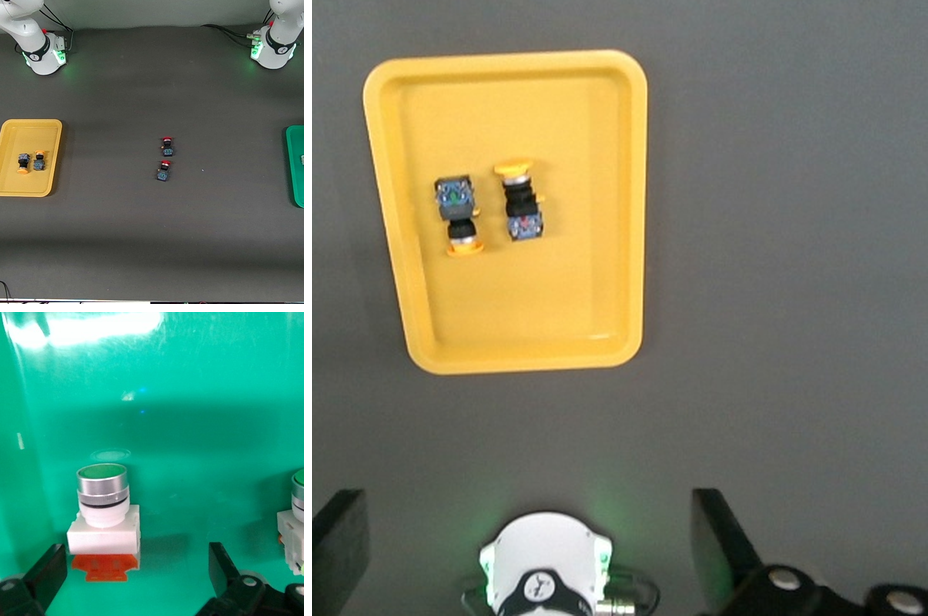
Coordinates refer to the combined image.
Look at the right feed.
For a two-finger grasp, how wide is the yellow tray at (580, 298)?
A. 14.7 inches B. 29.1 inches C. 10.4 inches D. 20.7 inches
C.
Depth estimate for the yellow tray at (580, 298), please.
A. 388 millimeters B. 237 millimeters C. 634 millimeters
C.
